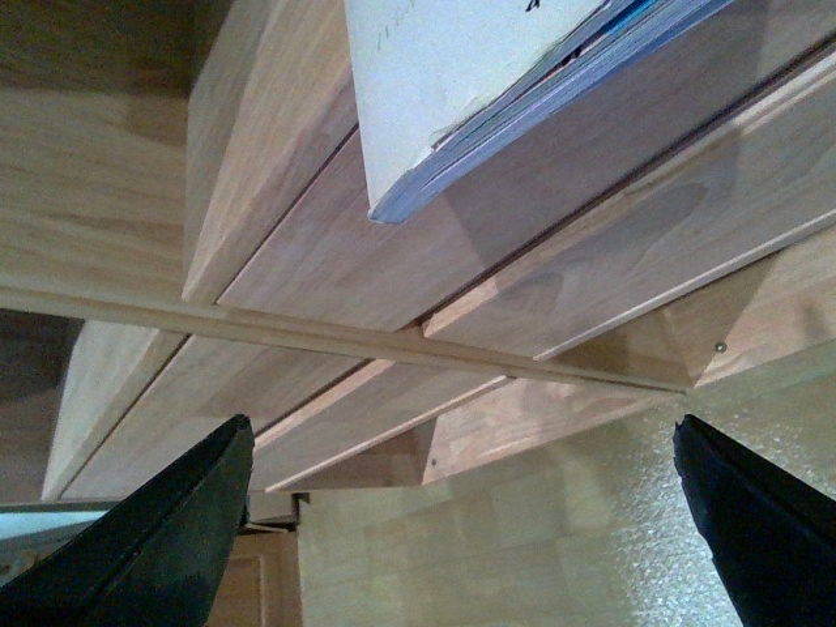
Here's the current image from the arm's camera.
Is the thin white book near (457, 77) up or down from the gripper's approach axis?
Up

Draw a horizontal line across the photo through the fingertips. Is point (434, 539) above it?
No

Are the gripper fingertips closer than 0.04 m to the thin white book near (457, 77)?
No

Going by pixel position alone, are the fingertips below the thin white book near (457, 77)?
Yes

